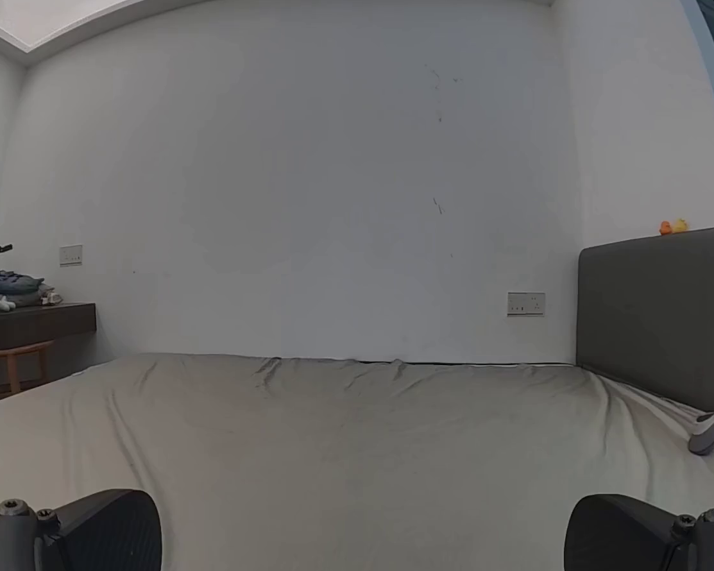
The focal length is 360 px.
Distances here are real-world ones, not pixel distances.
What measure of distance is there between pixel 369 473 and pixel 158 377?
0.882m

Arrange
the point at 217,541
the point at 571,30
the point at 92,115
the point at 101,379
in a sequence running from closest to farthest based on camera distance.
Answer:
the point at 217,541, the point at 101,379, the point at 571,30, the point at 92,115

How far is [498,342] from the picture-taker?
4.714 feet

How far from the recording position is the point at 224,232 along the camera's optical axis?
147.4 centimetres

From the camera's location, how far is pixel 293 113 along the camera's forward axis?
146.4 cm

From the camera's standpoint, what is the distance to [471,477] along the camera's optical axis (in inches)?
21.19

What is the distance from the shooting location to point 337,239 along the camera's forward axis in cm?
146.0

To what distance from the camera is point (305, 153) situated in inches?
57.62

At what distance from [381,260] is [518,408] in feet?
2.604

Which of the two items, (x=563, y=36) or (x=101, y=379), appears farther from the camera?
(x=563, y=36)

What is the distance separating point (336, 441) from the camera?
699 millimetres

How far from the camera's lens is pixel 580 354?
4.374 ft

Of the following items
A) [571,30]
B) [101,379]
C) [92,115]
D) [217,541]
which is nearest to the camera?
[217,541]

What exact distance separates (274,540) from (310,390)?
671 millimetres

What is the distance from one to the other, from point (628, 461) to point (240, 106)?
180.6 centimetres

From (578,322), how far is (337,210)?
111.7 centimetres

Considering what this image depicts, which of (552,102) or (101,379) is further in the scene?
(552,102)

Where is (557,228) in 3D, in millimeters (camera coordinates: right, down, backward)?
(865, -261, -1428)

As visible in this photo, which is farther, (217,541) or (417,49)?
(417,49)

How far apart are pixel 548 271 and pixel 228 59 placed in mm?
1748

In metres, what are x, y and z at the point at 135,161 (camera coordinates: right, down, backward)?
(-1.049, -0.610, -1.485)

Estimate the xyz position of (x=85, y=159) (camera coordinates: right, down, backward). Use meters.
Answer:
(-1.402, -0.683, -1.493)

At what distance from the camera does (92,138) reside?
1491mm
